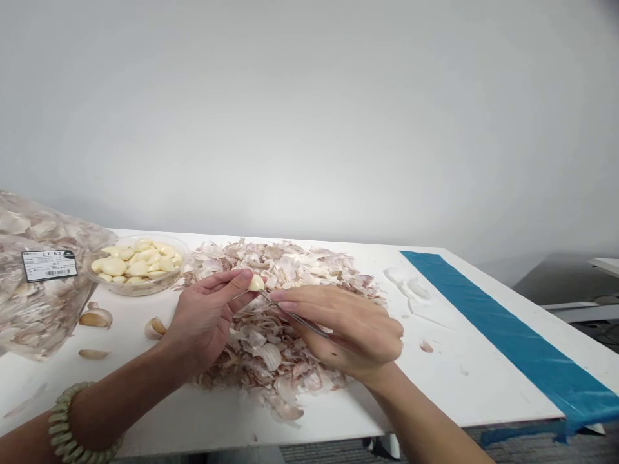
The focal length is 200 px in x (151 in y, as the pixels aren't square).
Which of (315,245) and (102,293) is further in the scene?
(315,245)

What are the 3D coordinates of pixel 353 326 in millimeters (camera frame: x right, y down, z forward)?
(26, 80, 141)

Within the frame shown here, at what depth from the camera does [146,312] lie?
0.236m

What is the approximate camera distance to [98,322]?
0.624 feet

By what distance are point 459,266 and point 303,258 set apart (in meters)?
0.485

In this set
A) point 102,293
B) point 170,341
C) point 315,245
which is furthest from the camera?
point 315,245

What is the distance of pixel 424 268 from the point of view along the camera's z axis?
0.580m

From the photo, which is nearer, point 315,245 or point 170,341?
point 170,341

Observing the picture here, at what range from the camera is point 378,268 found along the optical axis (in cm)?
50.6

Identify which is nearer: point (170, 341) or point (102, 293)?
point (170, 341)

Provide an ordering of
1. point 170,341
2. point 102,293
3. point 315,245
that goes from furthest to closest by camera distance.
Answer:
point 315,245 → point 102,293 → point 170,341

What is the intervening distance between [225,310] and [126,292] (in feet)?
0.550

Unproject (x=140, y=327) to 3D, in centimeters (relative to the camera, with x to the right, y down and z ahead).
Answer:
(-21.5, 16.7, 21.5)

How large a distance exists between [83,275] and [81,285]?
18 mm

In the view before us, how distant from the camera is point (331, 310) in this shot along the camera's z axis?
5.80 inches

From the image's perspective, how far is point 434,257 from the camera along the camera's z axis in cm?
64.4

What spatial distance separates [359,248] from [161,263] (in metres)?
0.466

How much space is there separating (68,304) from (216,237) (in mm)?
281

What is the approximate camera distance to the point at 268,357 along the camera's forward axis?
0.681 feet

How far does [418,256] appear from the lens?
627 mm

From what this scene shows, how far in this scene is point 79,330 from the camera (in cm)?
18.1

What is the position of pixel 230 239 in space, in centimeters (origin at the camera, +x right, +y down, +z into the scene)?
(-18.0, 2.2, 43.9)

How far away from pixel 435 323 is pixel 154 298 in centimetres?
45.3
